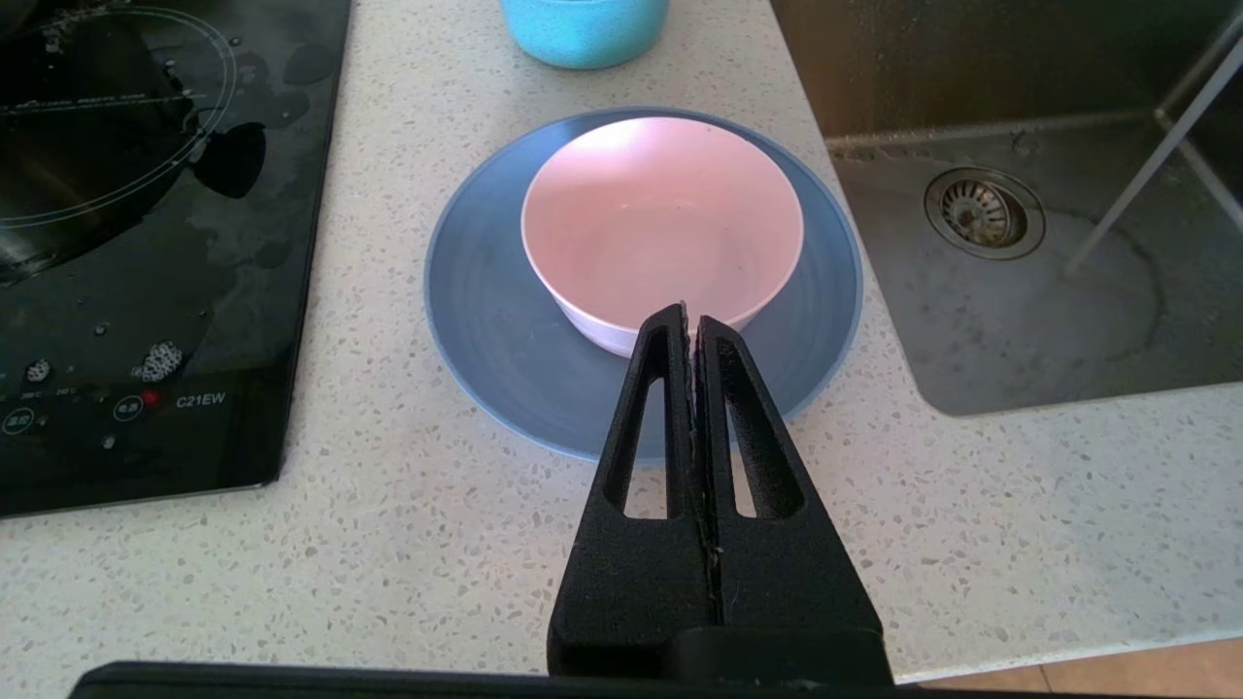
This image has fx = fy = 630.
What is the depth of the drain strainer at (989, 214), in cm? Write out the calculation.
Physical size ≈ 11.2 cm
Endpoints: (928, 187), (1041, 238)
Size in the image = √((1041 - 928)² + (238 - 187)²) = 124 px
Distance from the camera = focal length × physical size / size in the image = 630 × 11.2 / 124 = 56.9 cm
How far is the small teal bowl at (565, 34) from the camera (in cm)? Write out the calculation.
Physical size ≈ 8.5 cm
Endpoints: (512, 34), (658, 34)
Size in the image = 658 - 512 = 146 px
Distance from the camera = focal length × physical size / size in the image = 630 × 8.5 / 146 = 36.7 cm
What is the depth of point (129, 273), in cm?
28.6
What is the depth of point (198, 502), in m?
0.243
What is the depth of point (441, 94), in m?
0.358
